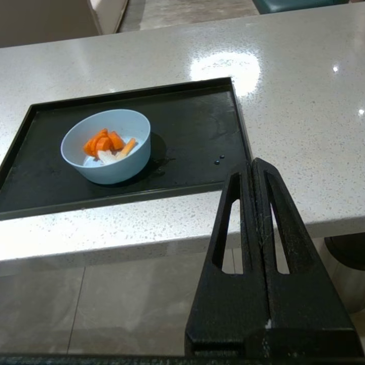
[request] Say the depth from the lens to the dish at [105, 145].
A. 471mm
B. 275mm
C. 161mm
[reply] A.
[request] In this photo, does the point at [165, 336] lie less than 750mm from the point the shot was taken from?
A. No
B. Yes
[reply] A.
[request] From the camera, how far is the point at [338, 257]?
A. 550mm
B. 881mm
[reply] B.
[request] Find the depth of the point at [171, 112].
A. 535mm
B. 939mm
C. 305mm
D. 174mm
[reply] A.
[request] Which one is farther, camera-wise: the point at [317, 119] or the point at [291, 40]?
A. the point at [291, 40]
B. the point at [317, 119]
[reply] A.
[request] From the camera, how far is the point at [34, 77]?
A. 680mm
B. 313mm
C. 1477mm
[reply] A.
